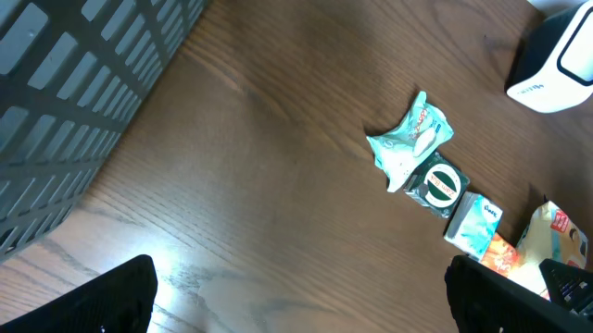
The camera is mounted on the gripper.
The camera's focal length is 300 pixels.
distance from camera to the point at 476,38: 42.7 centimeters.
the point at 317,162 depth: 37.1 centimeters.
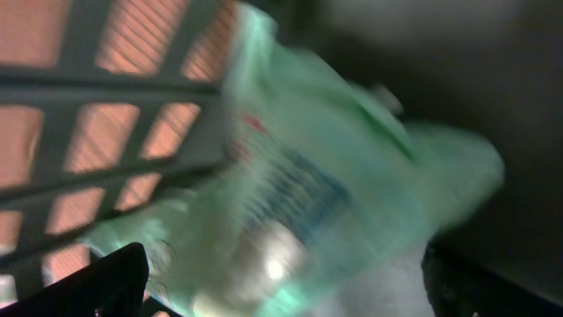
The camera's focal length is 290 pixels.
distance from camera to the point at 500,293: 6.4 centimeters.
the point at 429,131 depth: 9.2 centimeters.
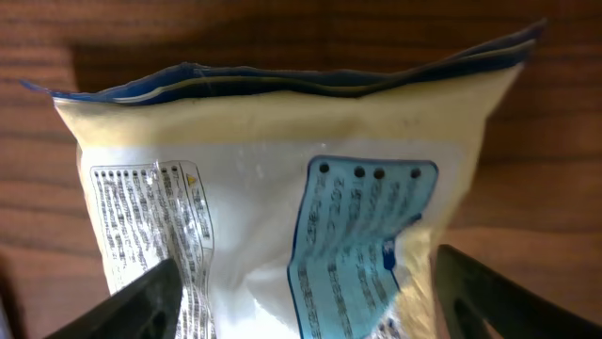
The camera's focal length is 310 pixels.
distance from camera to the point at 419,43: 10.3 centimeters.
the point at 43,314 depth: 13.4 centimeters.
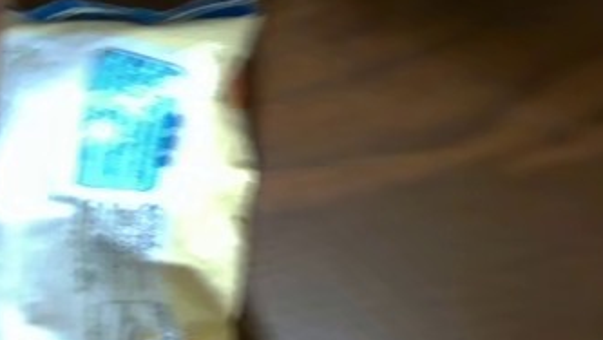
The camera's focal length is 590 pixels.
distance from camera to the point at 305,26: 24.9 centimeters.
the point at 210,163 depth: 22.1 centimeters.
